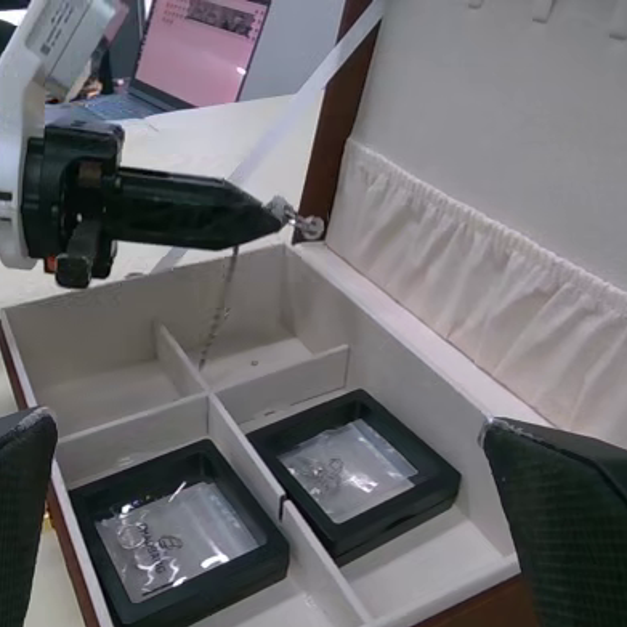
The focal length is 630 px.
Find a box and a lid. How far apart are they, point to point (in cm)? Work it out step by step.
Box: pixel (376, 512), depth ~ 24.9 cm
Lid: pixel (536, 183), depth ~ 23.9 cm
Offset across the image ~ 14.2 cm
Depth offset = 24.9 - 23.9 = 1.0 cm
Total distance = sqrt(offset across the image**2 + depth offset**2) = sqrt(14.2**2 + 1.0**2) = 14.2 cm
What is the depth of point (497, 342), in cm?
26.0
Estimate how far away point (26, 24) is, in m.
0.228
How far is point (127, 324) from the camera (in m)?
0.336
